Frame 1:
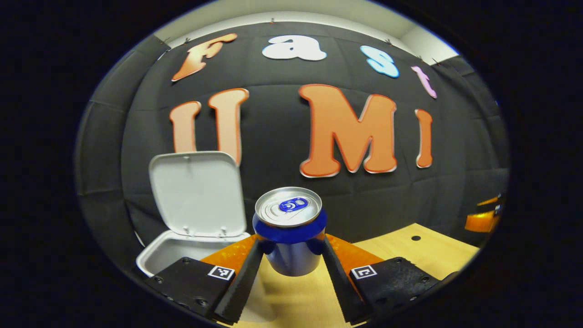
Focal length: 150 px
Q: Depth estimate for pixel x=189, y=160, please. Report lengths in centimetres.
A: 23.7
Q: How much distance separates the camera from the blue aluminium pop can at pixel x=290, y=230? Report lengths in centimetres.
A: 9.4
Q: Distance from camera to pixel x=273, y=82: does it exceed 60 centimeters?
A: no
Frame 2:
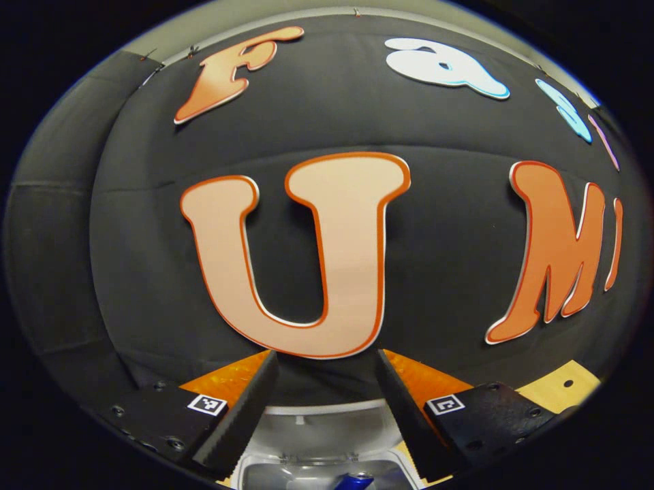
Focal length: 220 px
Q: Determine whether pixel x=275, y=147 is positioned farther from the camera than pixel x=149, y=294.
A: no
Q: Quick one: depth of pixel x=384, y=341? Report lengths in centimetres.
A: 26.7
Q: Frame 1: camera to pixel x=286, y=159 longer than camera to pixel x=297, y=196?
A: yes
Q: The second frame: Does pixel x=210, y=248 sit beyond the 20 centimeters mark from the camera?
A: yes
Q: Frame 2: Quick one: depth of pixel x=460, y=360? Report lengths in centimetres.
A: 25.9
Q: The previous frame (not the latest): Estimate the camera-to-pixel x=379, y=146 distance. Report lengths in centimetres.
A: 43.2
